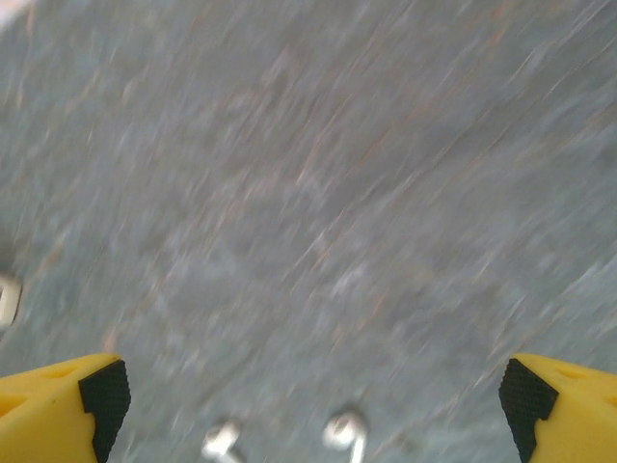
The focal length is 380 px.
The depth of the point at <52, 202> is 13.3 inches.
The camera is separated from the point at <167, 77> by 11.9 inches.
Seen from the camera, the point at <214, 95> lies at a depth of 11.2 inches.
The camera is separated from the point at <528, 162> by 8.1 inches.
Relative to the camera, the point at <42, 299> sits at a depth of 13.0 inches.
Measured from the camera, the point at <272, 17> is 10.7 inches away.
